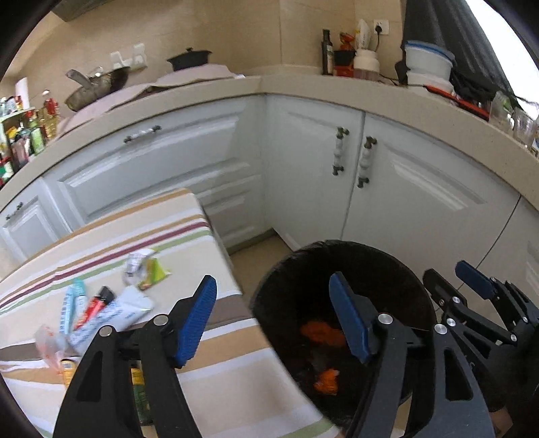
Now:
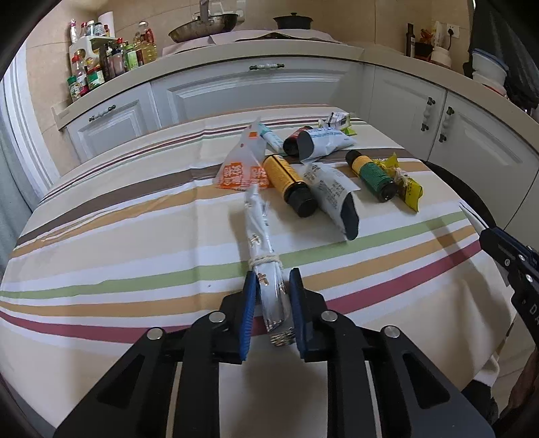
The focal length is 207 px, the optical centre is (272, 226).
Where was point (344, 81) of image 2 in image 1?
[241, 124]
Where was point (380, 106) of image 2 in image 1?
[287, 147]
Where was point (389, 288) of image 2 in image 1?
out of view
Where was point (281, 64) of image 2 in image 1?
[156, 126]
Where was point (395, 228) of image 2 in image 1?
out of view
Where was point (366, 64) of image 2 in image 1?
[267, 95]
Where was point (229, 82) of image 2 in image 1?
[110, 161]
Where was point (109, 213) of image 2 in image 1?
out of view
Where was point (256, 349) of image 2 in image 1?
out of view
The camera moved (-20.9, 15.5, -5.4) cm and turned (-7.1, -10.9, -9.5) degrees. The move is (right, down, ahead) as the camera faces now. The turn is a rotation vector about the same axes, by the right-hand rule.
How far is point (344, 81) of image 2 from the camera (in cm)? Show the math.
Match in image 1: (241, 124)
Lens distortion: too large to triangulate
Depth ≈ 64.1 cm
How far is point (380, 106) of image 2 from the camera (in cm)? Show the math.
Match in image 1: (287, 147)
Lens distortion: too large to triangulate
Depth ≈ 62.8 cm
